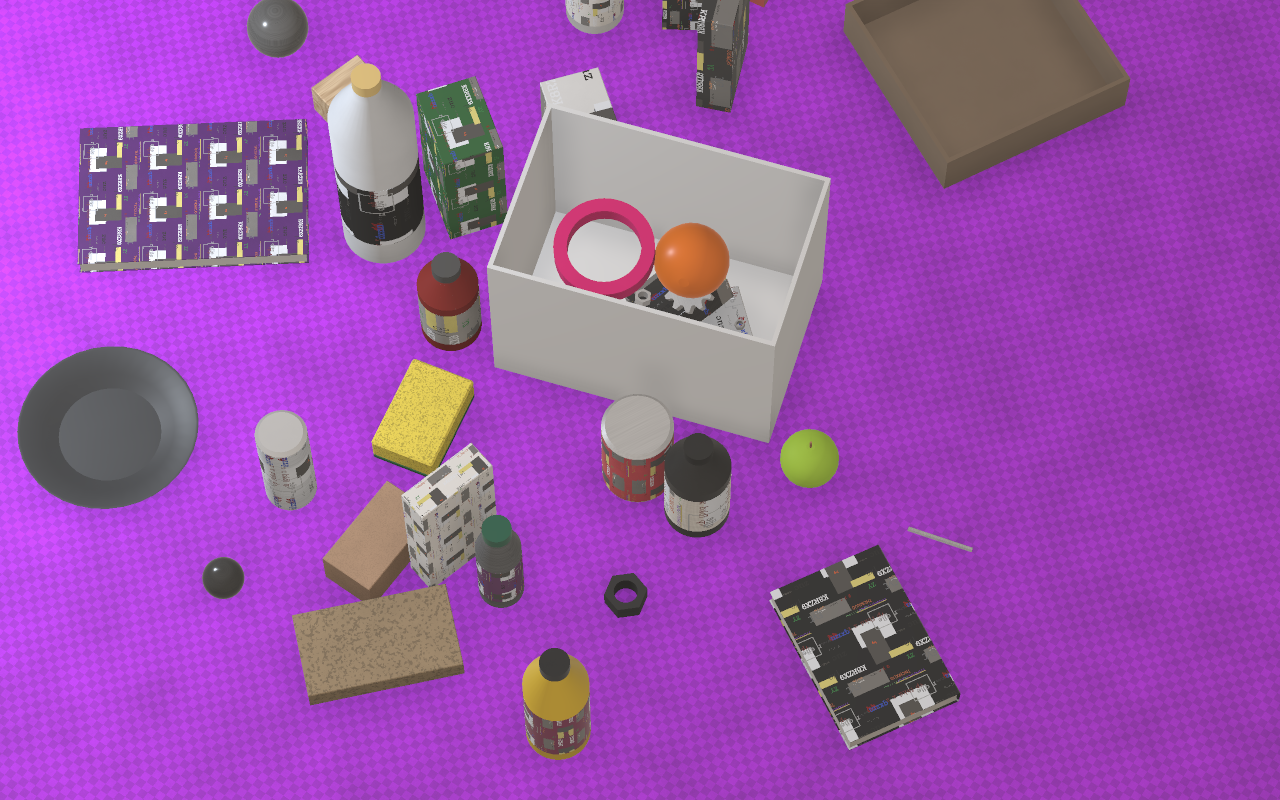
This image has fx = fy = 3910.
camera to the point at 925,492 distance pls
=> It's about 13.3 ft away.
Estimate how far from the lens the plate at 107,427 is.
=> About 13.4 ft.
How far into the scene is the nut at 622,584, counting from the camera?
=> Its depth is about 13.1 ft.
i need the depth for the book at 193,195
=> Maybe 13.7 ft.
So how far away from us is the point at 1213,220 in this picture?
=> Its depth is about 13.7 ft.
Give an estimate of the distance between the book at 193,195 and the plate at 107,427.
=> Around 0.9 ft.
